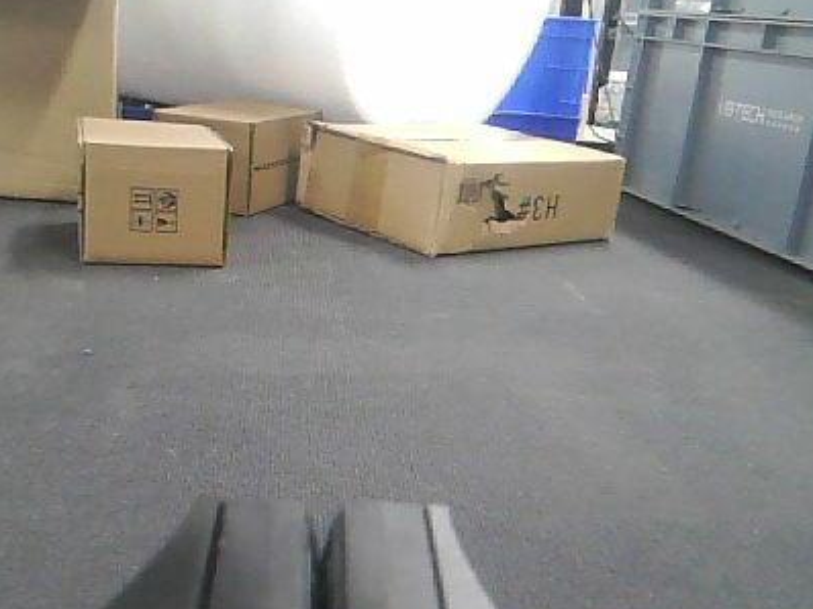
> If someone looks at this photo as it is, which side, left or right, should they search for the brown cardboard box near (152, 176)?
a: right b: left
b: left
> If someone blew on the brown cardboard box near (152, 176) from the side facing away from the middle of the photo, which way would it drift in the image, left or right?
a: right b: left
a: right
